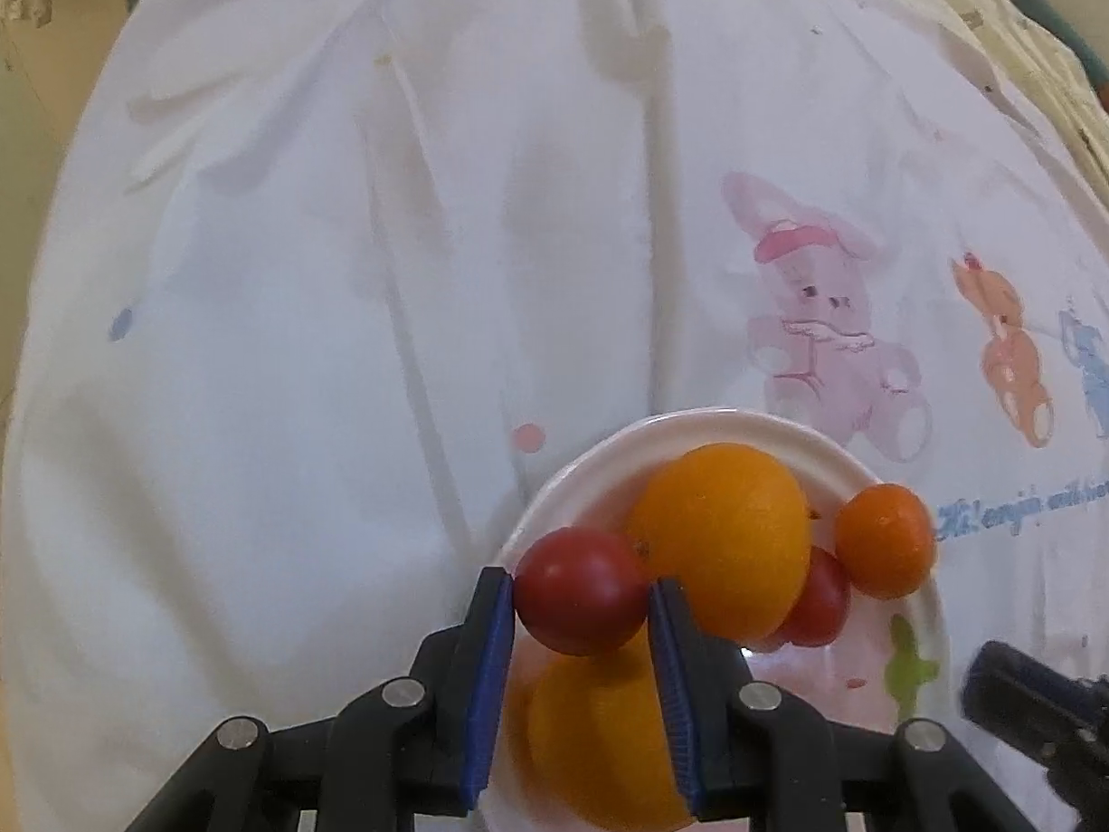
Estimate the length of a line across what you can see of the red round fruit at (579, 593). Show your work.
True size ≈ 2.8 cm
Endpoints: (573, 654), (587, 527)
Size in the image = √((587 - 573)² + (654 - 527)²) = 128 px
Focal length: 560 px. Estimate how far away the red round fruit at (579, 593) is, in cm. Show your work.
Distance = focal length × true size / size in the image = 560 × 2.8 / 128 = 12.2 cm
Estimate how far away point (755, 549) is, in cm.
14.7
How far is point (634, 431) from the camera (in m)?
0.179
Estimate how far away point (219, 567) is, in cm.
12.0
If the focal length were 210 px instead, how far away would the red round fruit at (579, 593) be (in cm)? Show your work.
Distance = focal length × true size / size in the image = 210 × 2.8 / 128 = 4.6 cm
